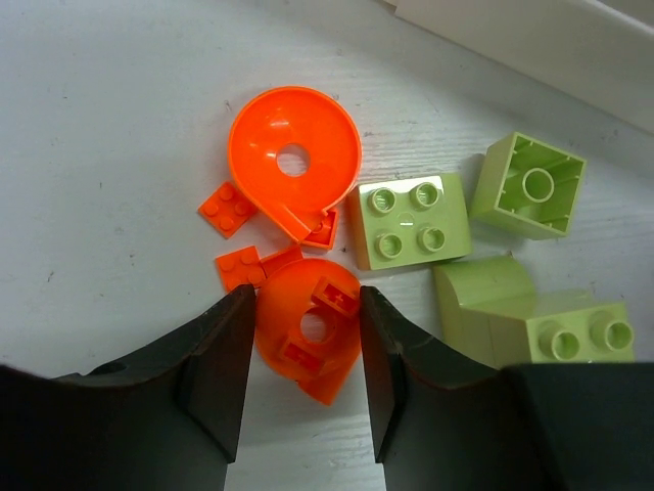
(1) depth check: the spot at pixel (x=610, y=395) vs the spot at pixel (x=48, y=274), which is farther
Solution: spot at pixel (x=48, y=274)
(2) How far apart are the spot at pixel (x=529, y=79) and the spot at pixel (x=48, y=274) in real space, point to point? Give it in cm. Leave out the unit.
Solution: 21.2
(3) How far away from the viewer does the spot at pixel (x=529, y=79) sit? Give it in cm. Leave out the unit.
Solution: 17.6
